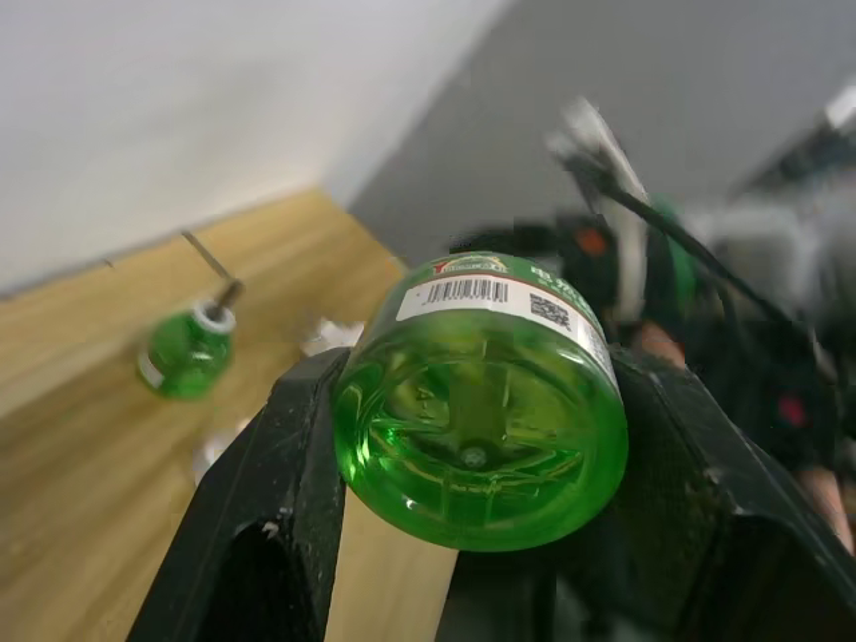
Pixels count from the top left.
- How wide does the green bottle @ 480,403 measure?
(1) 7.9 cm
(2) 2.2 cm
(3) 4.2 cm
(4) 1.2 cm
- (3)
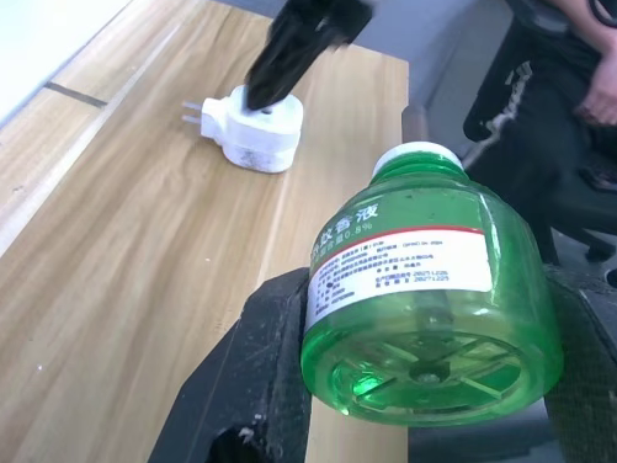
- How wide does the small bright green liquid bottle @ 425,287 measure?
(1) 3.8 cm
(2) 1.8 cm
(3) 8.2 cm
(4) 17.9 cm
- (1)
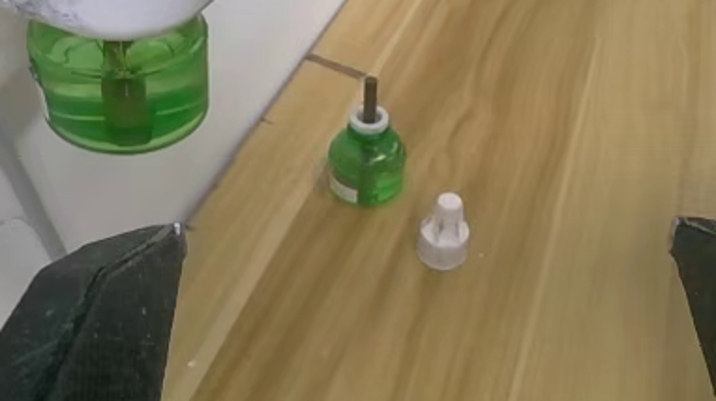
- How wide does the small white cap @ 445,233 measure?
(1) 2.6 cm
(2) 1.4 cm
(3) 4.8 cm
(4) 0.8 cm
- (1)
